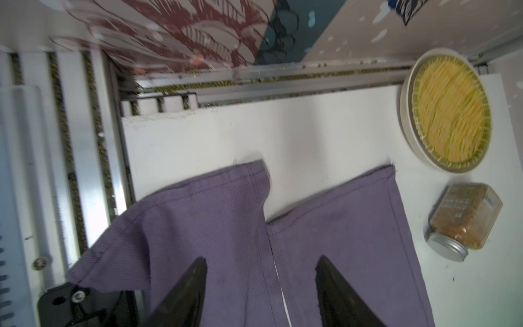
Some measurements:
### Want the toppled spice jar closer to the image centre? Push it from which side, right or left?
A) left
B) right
B

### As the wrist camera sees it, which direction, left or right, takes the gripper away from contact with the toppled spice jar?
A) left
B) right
A

